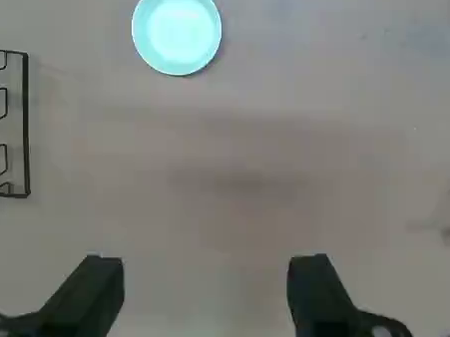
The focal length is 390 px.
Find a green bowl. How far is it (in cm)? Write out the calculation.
Pixel: (176, 23)
Opposite edges: (132, 28), (221, 28)
Size in pixels = 221 - 132 = 89 px
Physical size ≈ 12.1 cm
Depth = focal length · physical size / size in pixels = 390 · 12.1 / 89 = 53.0 cm
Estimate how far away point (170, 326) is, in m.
0.68
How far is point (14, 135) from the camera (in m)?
0.60
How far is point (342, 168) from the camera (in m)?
0.60
